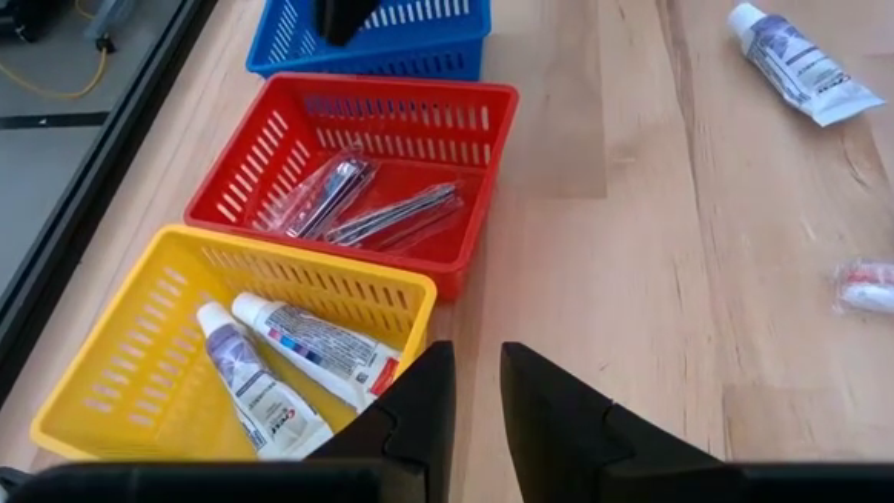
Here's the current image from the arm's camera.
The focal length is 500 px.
Input: Were the tube seen at x=810, y=79 dragged directly toward the gripper, would it drift left or right in this view?
Output: left
Input: Suppose two copies of the tube seen at x=810, y=79 slid sideways at the same speed in opposite directions. Which way, left or right, is the one that exits the photo first going?
Output: right
Input: Which side of the yellow basket seen at x=139, y=406 do I nudge, left or right, so it ends up closer to the middle of the image?
Output: left
